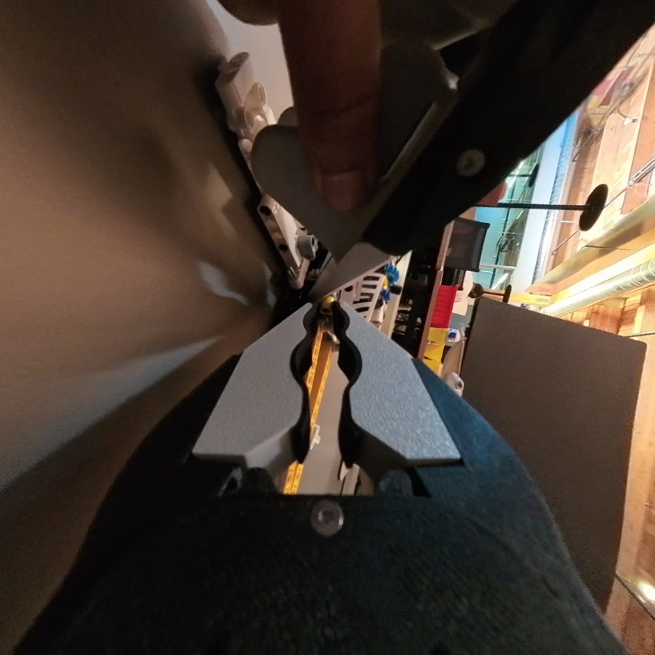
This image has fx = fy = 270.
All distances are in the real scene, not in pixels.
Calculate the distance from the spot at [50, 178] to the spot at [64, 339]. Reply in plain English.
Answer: Around 4.0 centimetres.
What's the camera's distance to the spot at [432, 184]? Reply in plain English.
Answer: 6.9 centimetres or so.
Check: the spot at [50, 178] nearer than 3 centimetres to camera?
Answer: Nope
